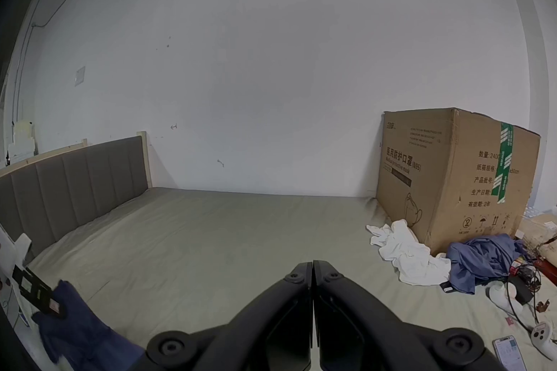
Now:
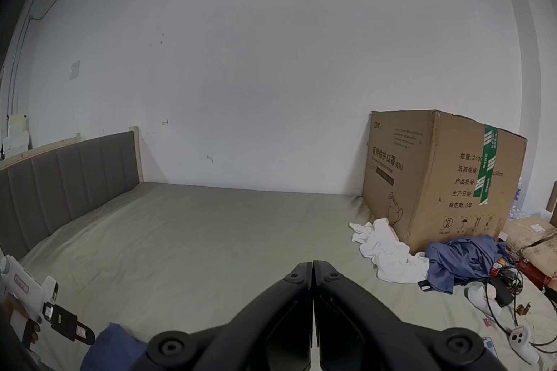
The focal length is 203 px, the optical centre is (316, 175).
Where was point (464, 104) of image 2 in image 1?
[475, 103]
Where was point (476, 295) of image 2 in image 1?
[497, 294]
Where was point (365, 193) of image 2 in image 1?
[379, 195]
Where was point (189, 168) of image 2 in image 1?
[199, 173]
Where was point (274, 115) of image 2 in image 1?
[285, 117]
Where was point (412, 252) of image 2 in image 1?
[433, 253]
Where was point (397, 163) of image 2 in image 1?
[414, 163]
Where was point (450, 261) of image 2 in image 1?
[471, 261]
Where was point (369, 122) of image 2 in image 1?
[382, 122]
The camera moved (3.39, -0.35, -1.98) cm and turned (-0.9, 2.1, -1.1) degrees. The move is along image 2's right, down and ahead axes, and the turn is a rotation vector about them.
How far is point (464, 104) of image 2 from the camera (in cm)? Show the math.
In image 1: (475, 103)
Lens distortion: too large to triangulate
Depth by eye ≈ 106.3 cm
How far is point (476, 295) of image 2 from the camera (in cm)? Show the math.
In image 1: (497, 294)
Lens distortion: too large to triangulate
Depth by eye ≈ 39.0 cm
